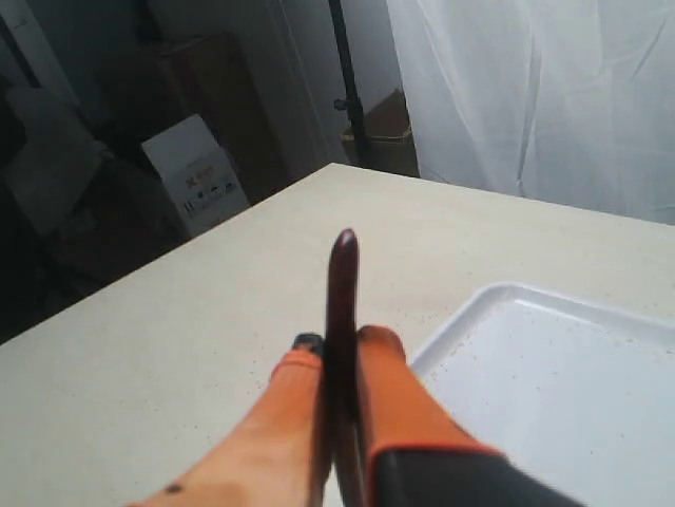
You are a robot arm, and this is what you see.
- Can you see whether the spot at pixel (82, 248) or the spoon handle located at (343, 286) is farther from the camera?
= spot at pixel (82, 248)
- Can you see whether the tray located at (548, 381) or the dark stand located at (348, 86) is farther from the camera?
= dark stand
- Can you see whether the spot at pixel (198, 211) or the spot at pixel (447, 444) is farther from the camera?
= spot at pixel (198, 211)
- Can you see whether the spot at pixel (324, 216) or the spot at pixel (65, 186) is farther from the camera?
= spot at pixel (65, 186)
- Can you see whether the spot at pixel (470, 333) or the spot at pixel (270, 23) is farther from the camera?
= spot at pixel (270, 23)
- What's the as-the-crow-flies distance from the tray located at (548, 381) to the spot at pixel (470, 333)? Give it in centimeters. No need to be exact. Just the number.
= 8
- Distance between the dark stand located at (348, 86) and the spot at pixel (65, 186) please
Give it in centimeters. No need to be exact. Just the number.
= 94
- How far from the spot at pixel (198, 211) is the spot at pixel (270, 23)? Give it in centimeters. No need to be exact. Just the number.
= 59
